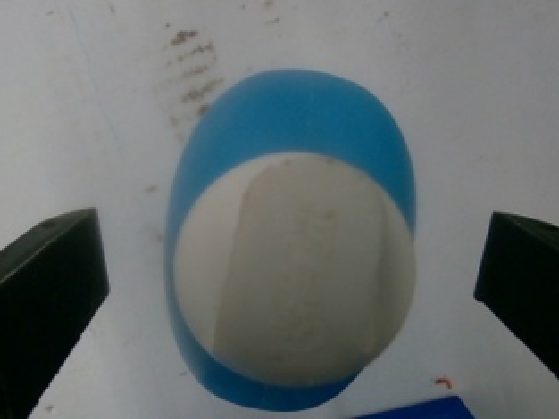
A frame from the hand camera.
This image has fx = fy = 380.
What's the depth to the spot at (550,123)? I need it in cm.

Depth: 23.5 centimetres.

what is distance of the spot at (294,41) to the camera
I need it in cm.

It's 22.7 centimetres away.

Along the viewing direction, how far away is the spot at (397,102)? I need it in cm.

Roughly 23.2 centimetres from the viewpoint.

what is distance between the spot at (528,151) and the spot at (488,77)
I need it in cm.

That's roughly 5.0 centimetres.

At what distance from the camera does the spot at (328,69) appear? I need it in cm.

Its depth is about 22.9 centimetres.

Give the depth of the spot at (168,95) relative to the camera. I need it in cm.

Its depth is about 23.0 centimetres.

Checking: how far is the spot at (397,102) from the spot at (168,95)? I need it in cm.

My estimate is 13.9 centimetres.

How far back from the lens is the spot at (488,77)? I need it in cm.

23.1 centimetres or so.

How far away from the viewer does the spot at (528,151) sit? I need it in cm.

It's about 23.6 centimetres away.

